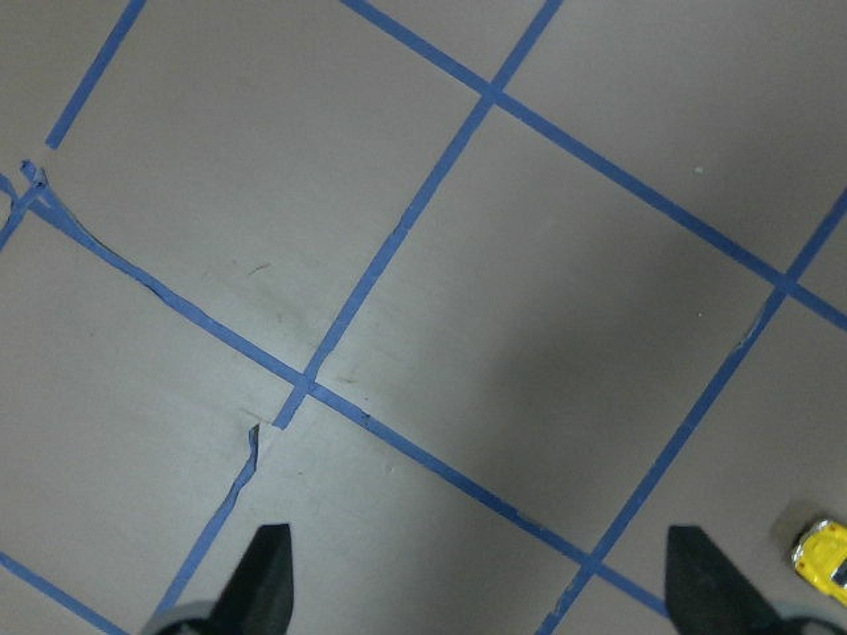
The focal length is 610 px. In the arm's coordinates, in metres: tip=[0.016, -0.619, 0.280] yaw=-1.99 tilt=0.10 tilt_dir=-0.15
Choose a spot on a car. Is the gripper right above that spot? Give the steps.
Car: pixel (818, 554)
Where the gripper would land: (458, 392)
Gap right in the image: about 0.240 m
Gap up in the image: about -0.111 m
Image right, in the arm's axes = (cos(yaw), sin(yaw)) = (cos(-1.99), sin(-1.99)) = (-0.407, -0.913)
Image up, in the arm's axes = (-sin(yaw), cos(yaw)) = (0.913, -0.407)
Move = gap right * image right + gap up * image up = 0.240 * (-0.407, -0.913) + (-0.111) * (0.913, -0.407) = (-0.199, -0.174) m
Target = tip + move = (0.016, -0.619) + (-0.199, -0.174) = (-0.183, -0.793) m
Length of the move = sqrt((-0.199)^2 + (-0.174)^2) = 0.264 m
Lined up (within 0.02 m)? 0.264 >= 0.02, so no
